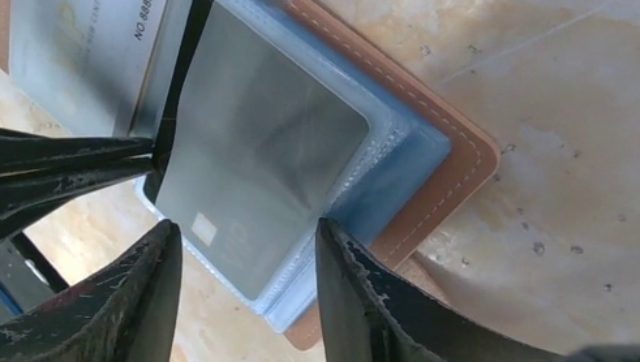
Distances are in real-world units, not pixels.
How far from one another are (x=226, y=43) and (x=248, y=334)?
0.117m

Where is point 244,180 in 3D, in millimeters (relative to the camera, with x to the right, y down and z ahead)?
(-21, 0, 157)

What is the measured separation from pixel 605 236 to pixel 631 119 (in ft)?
0.086

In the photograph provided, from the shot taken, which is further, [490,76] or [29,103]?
[29,103]

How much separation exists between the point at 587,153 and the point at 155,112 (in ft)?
0.367

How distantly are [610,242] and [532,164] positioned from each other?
0.022 m

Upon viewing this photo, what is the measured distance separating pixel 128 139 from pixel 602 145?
0.124 m

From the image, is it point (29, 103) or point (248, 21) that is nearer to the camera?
point (248, 21)

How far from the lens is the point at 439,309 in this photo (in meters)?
0.092

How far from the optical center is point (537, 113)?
0.377ft

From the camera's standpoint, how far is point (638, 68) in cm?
10.2

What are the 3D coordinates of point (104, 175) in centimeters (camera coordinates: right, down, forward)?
(-6.3, -0.2, 16.0)

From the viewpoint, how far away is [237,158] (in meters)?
0.154

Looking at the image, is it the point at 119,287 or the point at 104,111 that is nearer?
the point at 119,287

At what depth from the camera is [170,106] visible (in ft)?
0.516

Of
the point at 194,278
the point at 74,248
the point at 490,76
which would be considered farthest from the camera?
the point at 74,248

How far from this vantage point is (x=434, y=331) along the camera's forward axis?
8.1cm

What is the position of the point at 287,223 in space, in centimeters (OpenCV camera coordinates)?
(-0.9, 1.2, 15.6)

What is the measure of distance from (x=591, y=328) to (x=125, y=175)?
0.417 feet

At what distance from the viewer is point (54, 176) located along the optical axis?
150mm

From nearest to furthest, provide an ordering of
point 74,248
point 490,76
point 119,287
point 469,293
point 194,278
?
point 119,287 < point 490,76 < point 469,293 < point 194,278 < point 74,248

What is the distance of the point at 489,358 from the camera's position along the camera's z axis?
6.8 cm

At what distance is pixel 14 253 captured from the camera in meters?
0.301
